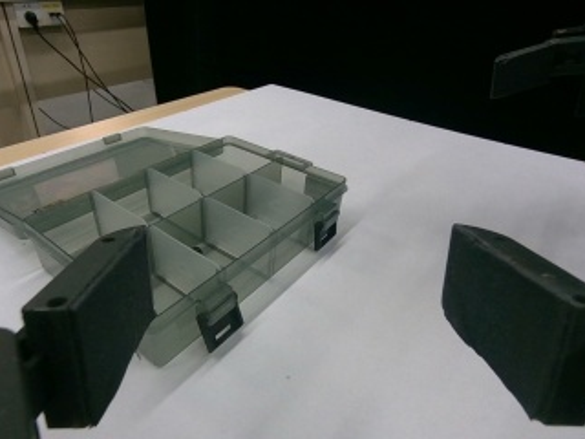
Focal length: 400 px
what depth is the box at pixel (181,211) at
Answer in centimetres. 25.9 cm
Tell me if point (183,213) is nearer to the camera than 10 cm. no
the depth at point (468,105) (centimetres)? 83.7 cm
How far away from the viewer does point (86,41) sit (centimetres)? 149.9 cm
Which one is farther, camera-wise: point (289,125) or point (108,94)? point (108,94)
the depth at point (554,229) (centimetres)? 35.4 cm
